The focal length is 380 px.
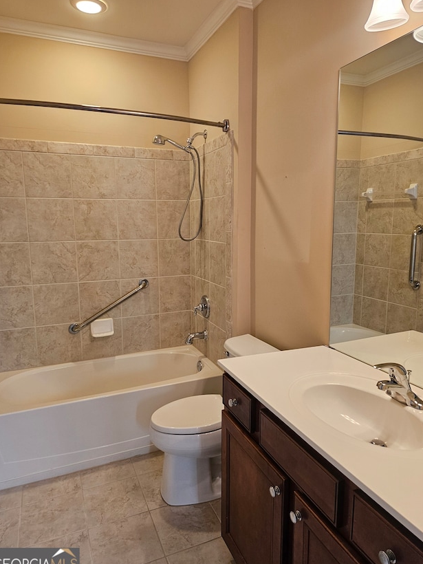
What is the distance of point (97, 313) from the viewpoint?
2.89 m

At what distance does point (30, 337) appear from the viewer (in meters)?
2.74

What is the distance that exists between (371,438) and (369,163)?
0.99 m

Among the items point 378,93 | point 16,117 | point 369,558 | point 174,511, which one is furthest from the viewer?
point 16,117

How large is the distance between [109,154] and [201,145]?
2.21 ft

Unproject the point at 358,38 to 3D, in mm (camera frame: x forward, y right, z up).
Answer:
(1478, 564, 935)

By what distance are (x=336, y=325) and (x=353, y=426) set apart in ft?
1.68

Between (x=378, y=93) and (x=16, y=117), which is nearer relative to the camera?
(x=378, y=93)

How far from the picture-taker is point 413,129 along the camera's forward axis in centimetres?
129

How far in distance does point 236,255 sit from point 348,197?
2.94ft

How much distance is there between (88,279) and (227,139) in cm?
141

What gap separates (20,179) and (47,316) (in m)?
0.96

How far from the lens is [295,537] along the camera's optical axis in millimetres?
1110

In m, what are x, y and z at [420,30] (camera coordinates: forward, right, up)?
(1.23, 0.67, 0.80)

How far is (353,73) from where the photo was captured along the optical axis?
1509 millimetres

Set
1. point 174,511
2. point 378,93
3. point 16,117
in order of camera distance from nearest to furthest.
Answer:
point 378,93 < point 174,511 < point 16,117

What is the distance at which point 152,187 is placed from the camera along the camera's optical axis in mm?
2947

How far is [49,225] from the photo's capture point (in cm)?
270

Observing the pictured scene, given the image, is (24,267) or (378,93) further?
(24,267)

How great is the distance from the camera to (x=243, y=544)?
1.42 m

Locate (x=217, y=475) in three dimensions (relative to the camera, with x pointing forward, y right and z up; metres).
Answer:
(2.11, 0.03, -1.07)

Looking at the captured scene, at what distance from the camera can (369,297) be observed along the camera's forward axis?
60.2 inches
